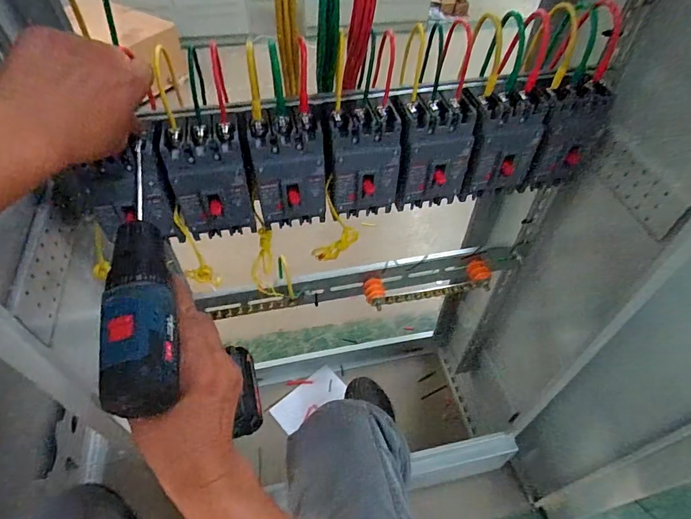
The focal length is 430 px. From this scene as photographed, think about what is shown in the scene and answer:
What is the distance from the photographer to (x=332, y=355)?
1.261m

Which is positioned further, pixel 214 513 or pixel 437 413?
pixel 437 413

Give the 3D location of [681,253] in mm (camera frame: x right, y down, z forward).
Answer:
(383, -7, 490)

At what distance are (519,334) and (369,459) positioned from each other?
1.951 feet

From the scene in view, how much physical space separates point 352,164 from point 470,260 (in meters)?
0.377

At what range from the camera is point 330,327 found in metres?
1.355

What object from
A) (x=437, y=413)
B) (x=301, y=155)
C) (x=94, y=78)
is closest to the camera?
(x=94, y=78)

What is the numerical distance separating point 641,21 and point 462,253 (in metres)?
0.396

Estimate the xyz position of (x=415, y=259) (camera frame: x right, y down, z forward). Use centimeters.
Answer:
(12.1, 0.1, 74.6)

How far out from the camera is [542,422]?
1000 mm

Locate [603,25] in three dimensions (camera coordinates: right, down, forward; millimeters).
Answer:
(285, -259, 476)

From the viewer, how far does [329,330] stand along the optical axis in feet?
4.437

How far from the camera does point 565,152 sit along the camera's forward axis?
20.57 inches

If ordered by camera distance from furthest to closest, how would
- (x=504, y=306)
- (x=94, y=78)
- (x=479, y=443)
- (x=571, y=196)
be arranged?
(x=479, y=443)
(x=504, y=306)
(x=571, y=196)
(x=94, y=78)

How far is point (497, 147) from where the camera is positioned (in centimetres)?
49.3

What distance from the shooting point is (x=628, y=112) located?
0.561 metres

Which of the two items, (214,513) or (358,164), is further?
(358,164)

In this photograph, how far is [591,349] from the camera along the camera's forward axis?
0.673 m

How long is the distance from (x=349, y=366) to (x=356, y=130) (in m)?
0.934

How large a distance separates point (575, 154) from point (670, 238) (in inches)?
5.64

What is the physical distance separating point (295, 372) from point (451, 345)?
0.464 m

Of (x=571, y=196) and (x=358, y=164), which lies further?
(x=571, y=196)

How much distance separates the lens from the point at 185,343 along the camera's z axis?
332 mm
